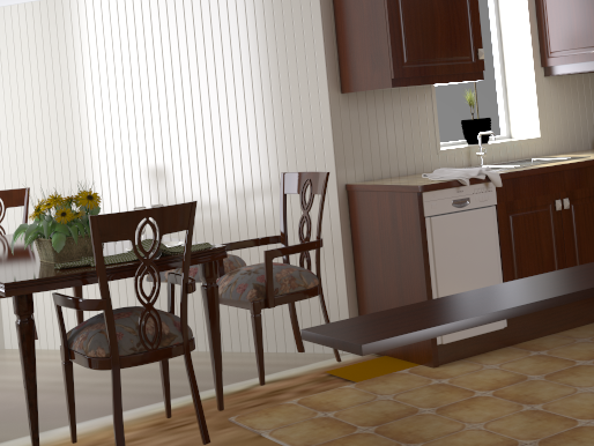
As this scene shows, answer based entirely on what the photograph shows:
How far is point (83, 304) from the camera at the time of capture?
10.3ft

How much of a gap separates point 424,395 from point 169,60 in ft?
7.40

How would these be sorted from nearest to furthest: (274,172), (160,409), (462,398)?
(462,398) < (160,409) < (274,172)

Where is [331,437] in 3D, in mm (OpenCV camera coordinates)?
(128, 767, 3828)

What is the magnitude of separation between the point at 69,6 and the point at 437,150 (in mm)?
2166

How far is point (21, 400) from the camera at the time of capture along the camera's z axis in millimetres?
4914

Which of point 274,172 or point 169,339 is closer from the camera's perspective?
point 169,339

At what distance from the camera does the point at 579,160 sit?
5065 millimetres

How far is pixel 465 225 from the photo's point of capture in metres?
4.65

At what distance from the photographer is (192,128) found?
17.5 feet

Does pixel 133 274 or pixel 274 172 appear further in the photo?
pixel 274 172

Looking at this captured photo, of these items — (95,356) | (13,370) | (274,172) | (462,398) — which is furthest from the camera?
(13,370)

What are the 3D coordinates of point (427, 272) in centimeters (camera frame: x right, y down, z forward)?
(58, 22, 457)

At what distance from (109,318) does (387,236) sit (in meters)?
1.92

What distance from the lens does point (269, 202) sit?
5.19m

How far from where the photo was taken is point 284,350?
526cm

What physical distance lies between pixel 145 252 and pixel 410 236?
177 cm

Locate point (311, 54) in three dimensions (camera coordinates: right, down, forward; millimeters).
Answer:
(68, -822, 4963)

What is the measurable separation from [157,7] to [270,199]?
1189 millimetres

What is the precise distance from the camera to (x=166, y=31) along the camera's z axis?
17.5ft

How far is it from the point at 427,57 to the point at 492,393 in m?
1.55

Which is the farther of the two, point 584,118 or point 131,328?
point 584,118

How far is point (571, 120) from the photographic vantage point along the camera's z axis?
5.77m
